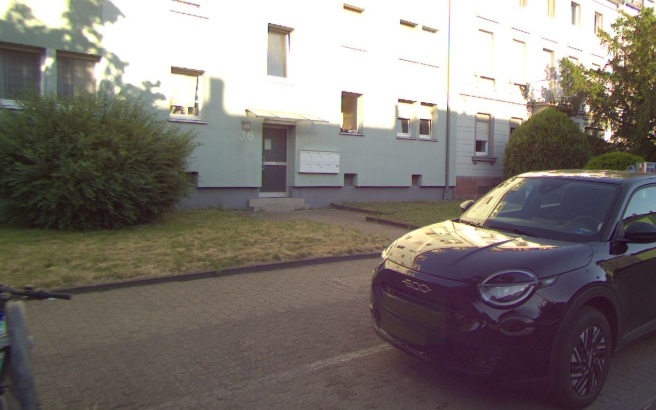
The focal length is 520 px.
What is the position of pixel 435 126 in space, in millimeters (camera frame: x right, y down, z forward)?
(4171, -2920, 19458)

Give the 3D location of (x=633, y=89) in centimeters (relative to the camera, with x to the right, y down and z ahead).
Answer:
(1308, -473, 2064)

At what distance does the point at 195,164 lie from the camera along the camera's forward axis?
1425 cm

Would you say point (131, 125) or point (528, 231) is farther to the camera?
point (131, 125)

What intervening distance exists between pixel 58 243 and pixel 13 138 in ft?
9.78

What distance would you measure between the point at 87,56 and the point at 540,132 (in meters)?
14.9

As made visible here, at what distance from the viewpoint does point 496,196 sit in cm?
491

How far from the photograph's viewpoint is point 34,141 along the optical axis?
9989 mm

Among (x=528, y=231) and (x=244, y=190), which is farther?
(x=244, y=190)

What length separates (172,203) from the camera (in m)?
11.5

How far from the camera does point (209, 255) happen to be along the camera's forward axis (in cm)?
765

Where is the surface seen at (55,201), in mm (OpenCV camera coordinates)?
(-4782, -70, 9685)

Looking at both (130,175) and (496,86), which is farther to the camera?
(496,86)

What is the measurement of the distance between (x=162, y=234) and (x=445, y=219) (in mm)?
6213

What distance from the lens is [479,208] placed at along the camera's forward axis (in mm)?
4788

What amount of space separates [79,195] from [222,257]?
3.68 meters

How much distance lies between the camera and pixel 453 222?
4.32m

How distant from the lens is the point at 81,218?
32.2 ft

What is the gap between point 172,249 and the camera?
782 centimetres

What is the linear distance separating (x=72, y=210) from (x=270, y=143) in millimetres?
6876

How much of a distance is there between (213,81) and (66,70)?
3437 millimetres

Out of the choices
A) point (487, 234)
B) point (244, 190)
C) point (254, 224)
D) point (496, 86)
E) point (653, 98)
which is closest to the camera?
point (487, 234)

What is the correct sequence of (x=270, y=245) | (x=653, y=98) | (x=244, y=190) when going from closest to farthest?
(x=270, y=245)
(x=244, y=190)
(x=653, y=98)
